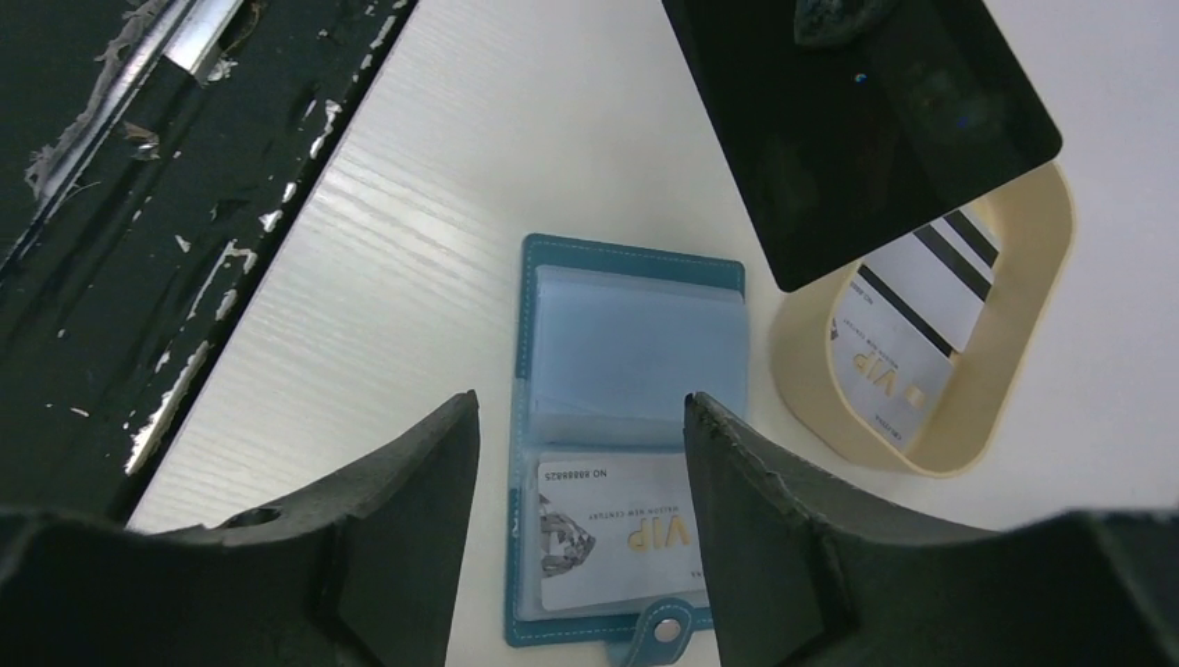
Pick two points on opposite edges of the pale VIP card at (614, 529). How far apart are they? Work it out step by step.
Real size ≈ 5.5 cm
Edge pixels: (604, 456), (624, 601)
Size in the image = √((624 - 604)² + (601 - 456)²) = 146 px
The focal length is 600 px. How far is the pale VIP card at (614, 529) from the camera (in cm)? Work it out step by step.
Distance from the camera = focal length · real size / size in the image = 600 · 5.5 / 146 = 22.6 cm
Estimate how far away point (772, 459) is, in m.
0.10
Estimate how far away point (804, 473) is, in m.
0.09
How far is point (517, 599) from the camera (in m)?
0.22
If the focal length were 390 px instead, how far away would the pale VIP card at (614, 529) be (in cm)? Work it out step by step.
Distance from the camera = focal length · real size / size in the image = 390 · 5.5 / 146 = 14.7 cm
